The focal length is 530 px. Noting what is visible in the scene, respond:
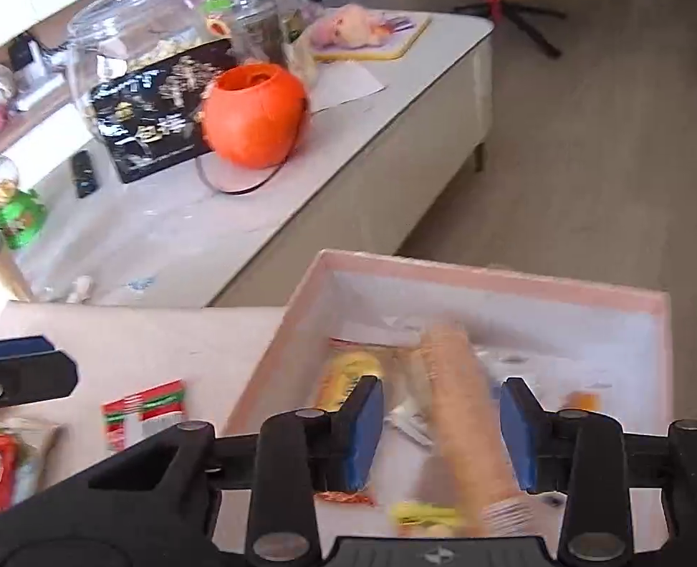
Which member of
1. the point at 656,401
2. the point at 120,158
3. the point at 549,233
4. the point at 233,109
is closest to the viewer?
the point at 656,401

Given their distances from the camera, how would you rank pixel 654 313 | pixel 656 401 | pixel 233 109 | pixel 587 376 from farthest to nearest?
1. pixel 233 109
2. pixel 587 376
3. pixel 654 313
4. pixel 656 401

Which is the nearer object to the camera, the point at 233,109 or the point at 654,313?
the point at 654,313

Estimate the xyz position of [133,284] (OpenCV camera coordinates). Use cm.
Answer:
(-26.3, 0.3, 61.5)

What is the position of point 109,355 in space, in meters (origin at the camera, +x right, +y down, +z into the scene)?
(-0.182, 0.054, 0.374)

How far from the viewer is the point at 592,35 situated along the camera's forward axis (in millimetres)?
1810

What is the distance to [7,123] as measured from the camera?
62.76 inches

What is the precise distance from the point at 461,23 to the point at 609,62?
3.162ft

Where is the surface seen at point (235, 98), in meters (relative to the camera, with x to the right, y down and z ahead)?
(-0.150, -0.231, 0.643)

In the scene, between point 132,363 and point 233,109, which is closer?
point 132,363

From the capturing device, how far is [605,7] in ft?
6.681

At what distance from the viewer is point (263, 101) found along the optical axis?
64.3 cm

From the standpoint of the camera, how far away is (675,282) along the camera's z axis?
0.938m

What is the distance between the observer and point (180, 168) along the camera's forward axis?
30.70 inches

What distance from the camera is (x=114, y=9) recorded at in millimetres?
722

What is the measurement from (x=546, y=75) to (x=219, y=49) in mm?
1273

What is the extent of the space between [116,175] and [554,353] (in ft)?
2.501

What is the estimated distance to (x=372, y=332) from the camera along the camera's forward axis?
1.046 ft

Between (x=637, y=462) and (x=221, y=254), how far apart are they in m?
0.578

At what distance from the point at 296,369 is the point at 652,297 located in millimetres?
193

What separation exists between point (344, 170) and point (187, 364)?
0.426 meters

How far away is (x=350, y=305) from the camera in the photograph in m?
0.320

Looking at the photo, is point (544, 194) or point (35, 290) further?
point (544, 194)
